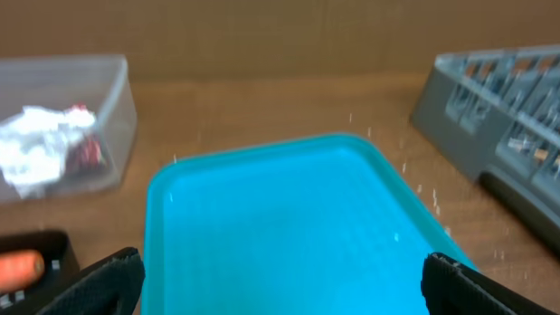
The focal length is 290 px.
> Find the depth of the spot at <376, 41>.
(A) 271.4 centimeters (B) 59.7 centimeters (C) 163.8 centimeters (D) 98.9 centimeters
B
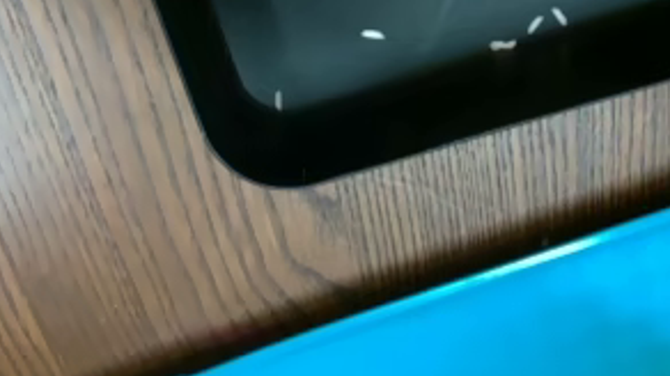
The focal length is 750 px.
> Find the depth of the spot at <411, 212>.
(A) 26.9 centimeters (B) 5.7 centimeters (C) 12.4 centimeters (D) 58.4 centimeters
A
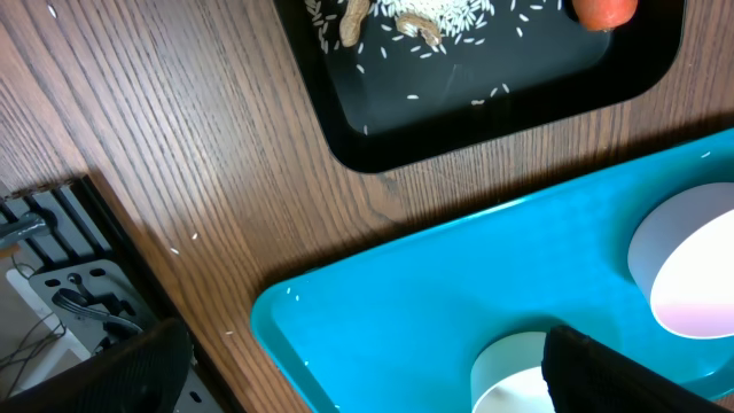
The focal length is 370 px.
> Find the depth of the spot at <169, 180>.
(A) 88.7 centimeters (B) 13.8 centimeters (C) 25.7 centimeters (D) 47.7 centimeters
C
